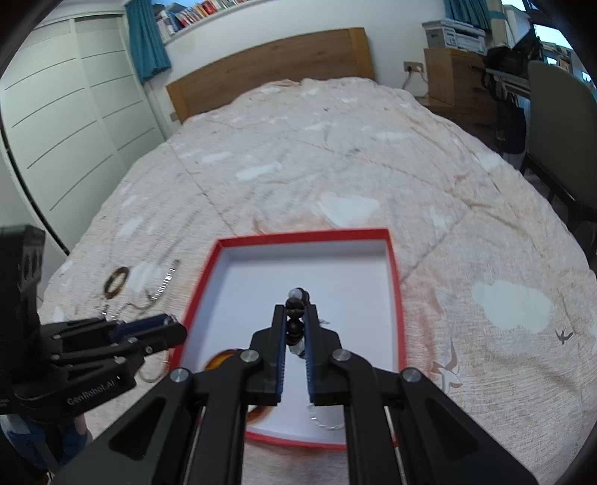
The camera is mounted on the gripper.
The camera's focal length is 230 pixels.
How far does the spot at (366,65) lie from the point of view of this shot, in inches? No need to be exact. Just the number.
45
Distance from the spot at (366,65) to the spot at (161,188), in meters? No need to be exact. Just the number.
1.53
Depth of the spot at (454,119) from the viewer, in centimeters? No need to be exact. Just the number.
105
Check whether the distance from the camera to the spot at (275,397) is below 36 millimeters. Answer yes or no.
No
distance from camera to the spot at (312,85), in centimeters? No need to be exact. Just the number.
104
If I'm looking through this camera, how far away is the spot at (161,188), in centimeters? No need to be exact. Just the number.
61
